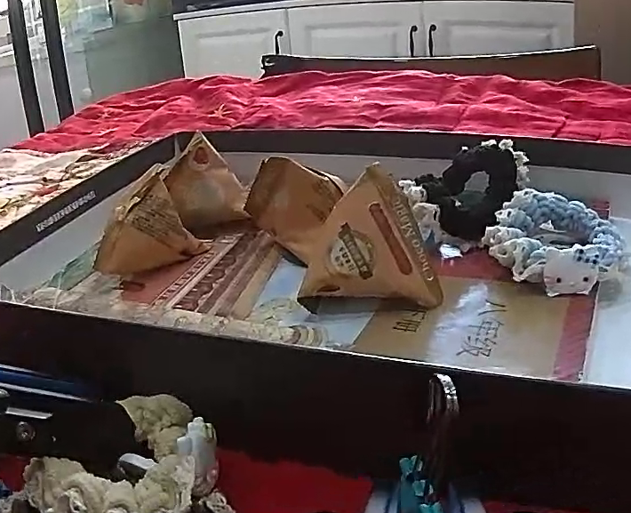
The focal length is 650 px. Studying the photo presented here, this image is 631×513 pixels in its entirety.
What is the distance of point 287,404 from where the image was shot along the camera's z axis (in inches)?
7.28

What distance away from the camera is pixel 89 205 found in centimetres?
36.9

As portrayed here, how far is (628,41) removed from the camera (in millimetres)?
1251

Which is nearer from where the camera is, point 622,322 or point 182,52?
point 622,322

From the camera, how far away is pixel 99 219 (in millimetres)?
374

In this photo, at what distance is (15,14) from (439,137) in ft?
6.042

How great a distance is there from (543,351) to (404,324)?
0.178 feet

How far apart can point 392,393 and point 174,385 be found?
0.075 m

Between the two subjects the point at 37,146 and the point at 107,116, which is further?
the point at 107,116

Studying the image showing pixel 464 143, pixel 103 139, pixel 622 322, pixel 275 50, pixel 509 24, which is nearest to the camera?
pixel 622 322

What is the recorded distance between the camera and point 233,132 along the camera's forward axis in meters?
0.416

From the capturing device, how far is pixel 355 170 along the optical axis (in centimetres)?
38.5

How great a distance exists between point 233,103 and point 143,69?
5.886 feet

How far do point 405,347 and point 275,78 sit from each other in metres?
0.533

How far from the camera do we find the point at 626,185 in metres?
0.317

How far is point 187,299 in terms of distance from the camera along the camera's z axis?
0.289 m

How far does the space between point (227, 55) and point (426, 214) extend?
6.611 feet

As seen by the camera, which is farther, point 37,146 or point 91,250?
point 37,146

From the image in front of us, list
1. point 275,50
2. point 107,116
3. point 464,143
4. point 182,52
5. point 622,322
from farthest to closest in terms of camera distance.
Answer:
point 182,52 > point 275,50 > point 107,116 > point 464,143 > point 622,322

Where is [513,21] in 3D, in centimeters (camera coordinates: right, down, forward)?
(51.9, -65.7, 168.9)

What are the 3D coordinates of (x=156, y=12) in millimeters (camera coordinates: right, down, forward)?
(-601, -892, 2277)

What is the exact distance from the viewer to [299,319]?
262mm

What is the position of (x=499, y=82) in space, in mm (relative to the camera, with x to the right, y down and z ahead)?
(170, -169, 599)
